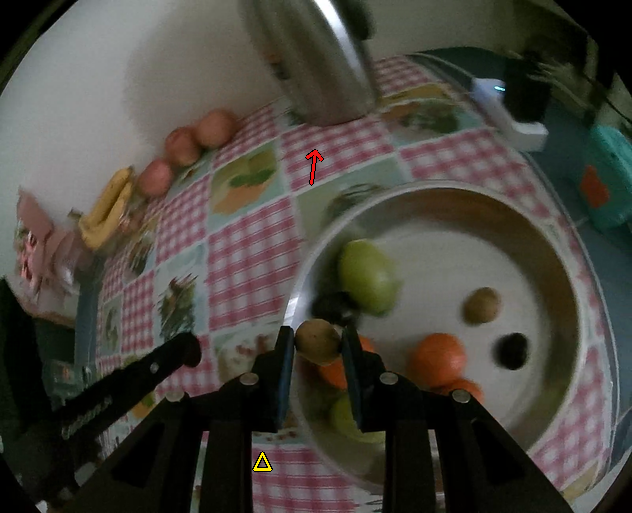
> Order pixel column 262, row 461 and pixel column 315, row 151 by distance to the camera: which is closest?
pixel column 262, row 461
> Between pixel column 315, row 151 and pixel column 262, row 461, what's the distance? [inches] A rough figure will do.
13
